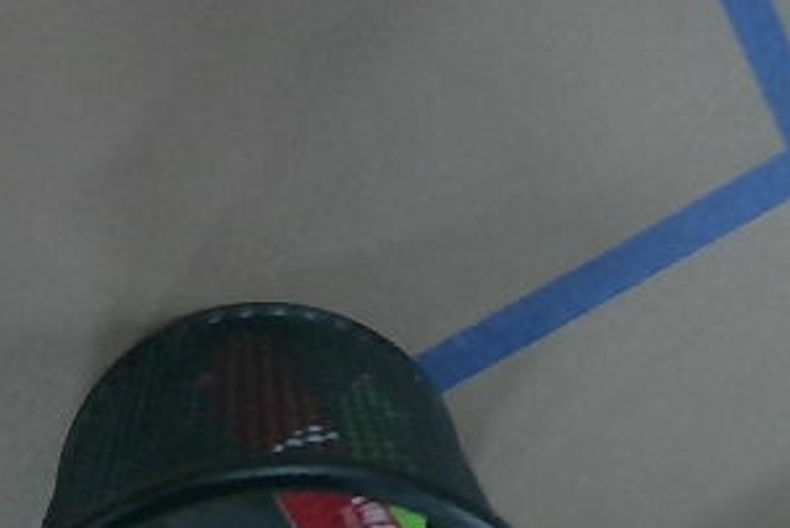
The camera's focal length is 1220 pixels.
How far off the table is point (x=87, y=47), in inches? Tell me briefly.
Point (x=87, y=47) is 0.0in above the table.
